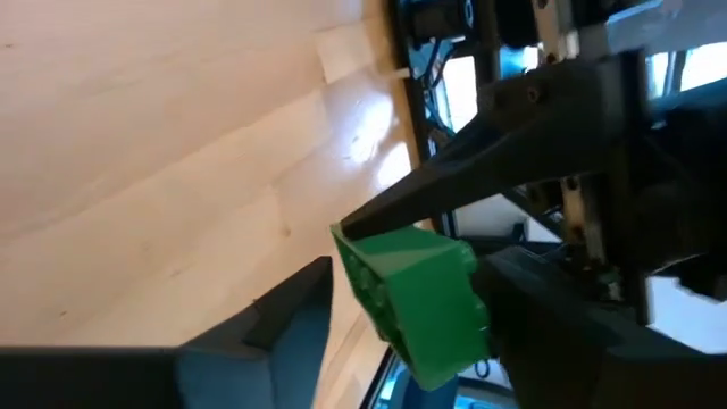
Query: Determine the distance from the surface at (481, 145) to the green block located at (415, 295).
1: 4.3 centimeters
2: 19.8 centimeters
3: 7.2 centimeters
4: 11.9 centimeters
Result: 3: 7.2 centimeters
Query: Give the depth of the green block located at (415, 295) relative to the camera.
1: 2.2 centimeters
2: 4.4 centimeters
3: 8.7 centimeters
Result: 3: 8.7 centimeters
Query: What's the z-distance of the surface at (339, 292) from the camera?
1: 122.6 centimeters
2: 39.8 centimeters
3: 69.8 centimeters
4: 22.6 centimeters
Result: 2: 39.8 centimeters
